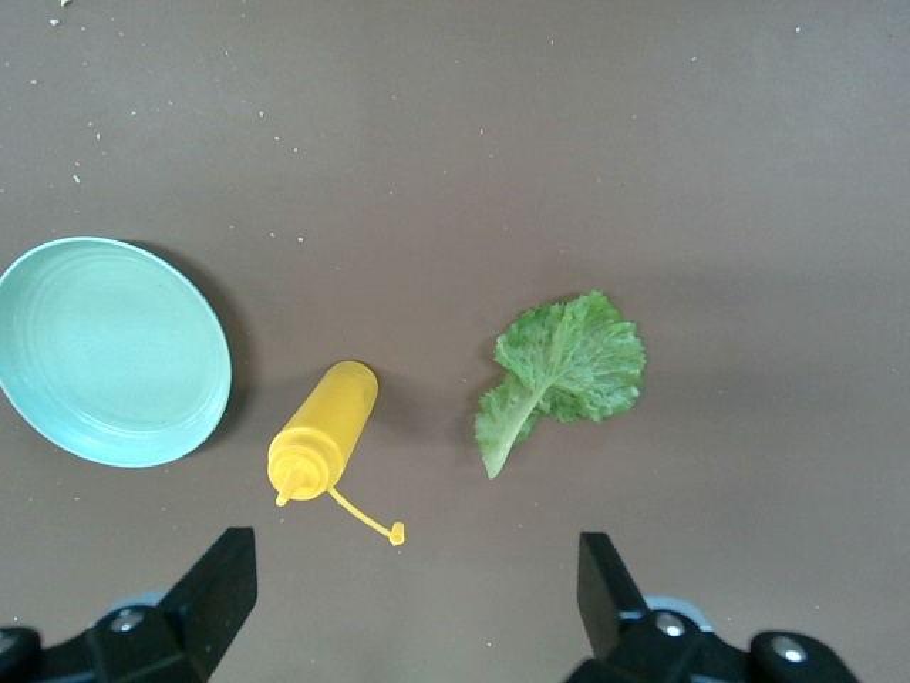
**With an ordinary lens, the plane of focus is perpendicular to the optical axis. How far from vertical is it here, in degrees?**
73°

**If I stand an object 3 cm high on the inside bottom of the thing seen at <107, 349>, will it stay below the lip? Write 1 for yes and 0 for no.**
0

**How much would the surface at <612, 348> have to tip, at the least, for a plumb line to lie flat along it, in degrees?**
82°

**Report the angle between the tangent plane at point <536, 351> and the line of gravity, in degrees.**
68°

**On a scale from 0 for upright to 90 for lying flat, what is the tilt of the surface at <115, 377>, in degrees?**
90°

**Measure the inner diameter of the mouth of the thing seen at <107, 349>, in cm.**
19 cm

